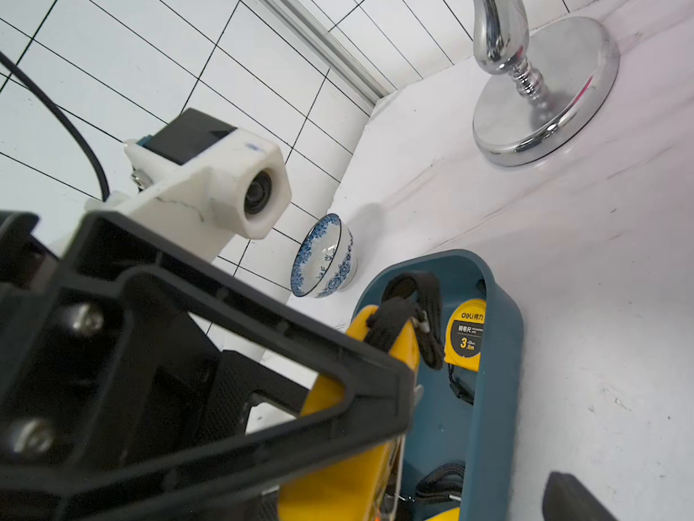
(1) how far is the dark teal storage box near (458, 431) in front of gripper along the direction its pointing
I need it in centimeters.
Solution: About 16.4 centimeters.
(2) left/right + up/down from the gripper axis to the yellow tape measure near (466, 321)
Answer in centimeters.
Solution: Go 5.2 centimeters to the right and 8.4 centimeters down.
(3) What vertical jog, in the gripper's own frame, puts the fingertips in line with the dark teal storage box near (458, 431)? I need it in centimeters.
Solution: Go 15.6 centimeters down.
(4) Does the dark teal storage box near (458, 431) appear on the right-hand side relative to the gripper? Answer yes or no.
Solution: yes
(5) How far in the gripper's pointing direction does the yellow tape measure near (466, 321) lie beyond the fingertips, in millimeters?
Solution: I'd say 206 millimeters.
